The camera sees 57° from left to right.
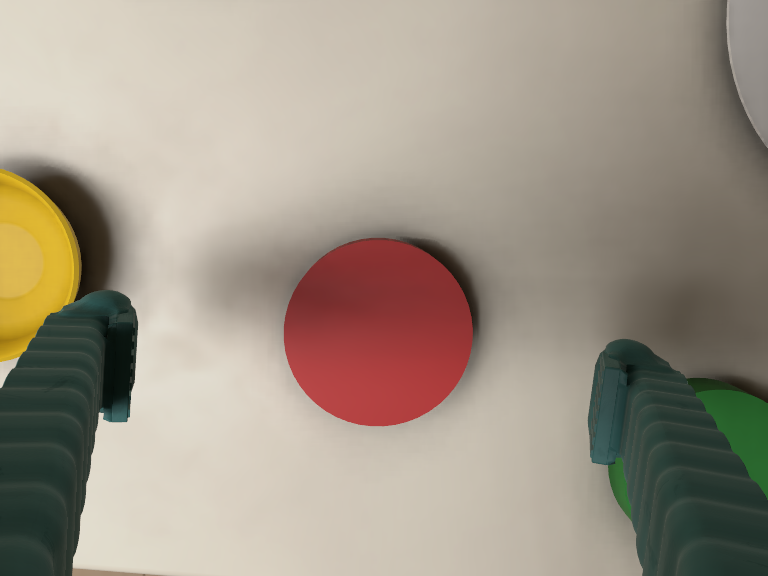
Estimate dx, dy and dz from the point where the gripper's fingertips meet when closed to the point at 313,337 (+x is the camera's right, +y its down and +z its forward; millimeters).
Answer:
(-30, -9, 68)

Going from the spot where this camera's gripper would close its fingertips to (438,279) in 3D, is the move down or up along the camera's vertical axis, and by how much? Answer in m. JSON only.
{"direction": "up", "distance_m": 0.039}

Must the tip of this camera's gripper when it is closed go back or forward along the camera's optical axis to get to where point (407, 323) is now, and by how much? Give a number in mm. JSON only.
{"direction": "forward", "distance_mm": 69}

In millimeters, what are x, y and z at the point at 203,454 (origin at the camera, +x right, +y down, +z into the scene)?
(-104, 96, 402)

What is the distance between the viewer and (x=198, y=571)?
410mm

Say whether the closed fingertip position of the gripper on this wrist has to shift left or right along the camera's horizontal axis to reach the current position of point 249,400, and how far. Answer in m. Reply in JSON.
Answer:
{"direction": "left", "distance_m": 0.069}

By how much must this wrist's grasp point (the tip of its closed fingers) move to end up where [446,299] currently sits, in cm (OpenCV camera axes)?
(4.0, -2.9, 6.8)

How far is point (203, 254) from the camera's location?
0.388m

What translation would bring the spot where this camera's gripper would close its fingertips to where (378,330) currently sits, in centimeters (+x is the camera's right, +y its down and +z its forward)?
(0.4, -1.2, 6.9)

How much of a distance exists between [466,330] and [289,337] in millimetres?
94

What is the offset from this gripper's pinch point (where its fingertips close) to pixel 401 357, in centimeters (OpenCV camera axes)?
(1.7, 0.2, 7.1)

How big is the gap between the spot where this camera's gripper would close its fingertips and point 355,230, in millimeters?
111

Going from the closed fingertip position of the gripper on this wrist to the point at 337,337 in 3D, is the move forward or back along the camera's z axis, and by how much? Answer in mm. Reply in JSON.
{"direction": "forward", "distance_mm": 68}

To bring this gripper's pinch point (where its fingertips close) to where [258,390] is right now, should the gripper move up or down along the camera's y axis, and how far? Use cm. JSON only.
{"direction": "down", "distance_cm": 2.4}

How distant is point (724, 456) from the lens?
0.573 feet

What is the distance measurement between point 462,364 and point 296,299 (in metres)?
0.095

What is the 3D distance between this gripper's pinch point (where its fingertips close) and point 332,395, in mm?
78

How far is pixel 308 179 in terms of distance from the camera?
15.14 inches

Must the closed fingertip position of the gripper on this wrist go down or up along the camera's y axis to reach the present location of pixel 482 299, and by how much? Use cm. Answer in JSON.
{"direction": "up", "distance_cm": 2.8}

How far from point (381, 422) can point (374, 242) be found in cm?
9.7
